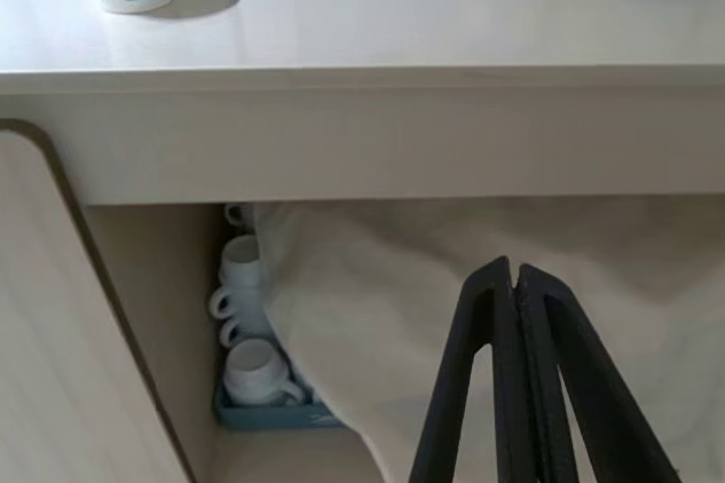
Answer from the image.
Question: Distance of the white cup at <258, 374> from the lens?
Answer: about 83.3cm

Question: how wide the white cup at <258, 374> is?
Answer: about 7.4cm

